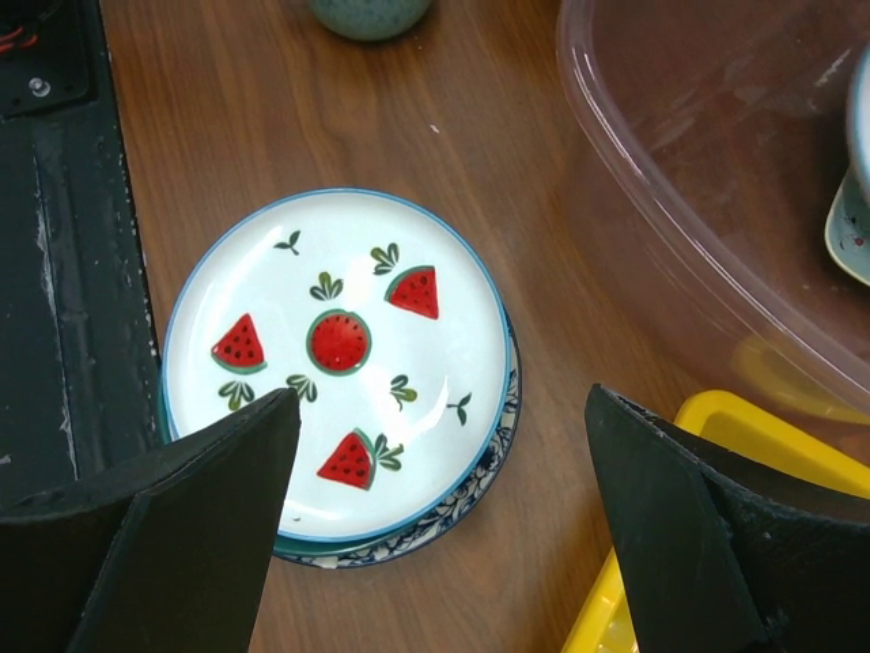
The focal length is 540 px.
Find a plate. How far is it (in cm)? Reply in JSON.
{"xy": [343, 295], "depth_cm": 32.8}
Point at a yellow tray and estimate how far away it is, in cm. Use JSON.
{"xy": [726, 421], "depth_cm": 28.5}
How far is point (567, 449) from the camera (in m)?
0.338
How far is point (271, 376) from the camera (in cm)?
32.4
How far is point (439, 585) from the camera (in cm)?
32.1
